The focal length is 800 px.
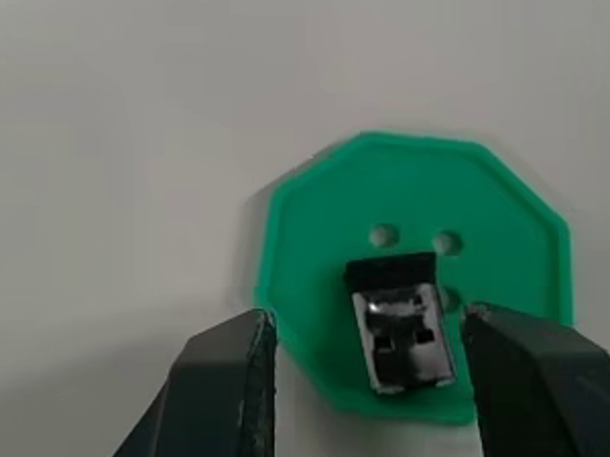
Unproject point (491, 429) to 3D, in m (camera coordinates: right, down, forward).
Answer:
(0.021, 0.023, 0.089)

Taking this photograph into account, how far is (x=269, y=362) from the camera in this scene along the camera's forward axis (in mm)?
91

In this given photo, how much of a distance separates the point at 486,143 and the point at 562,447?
0.262 ft

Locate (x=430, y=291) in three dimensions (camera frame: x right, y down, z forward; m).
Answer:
(0.018, 0.009, 0.115)

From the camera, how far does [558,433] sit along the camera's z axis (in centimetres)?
6.9

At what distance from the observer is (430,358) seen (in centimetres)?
11.0

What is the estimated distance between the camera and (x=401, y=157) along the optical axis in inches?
5.27

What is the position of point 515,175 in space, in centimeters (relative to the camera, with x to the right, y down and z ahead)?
(3.5, -0.9, 13.1)

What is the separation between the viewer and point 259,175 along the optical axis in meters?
0.137

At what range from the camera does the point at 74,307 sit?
0.124 metres

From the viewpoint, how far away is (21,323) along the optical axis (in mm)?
122

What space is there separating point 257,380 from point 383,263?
44 mm

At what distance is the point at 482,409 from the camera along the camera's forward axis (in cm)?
9.2

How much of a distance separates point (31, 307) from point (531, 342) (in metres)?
0.079

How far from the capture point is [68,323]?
0.122 meters
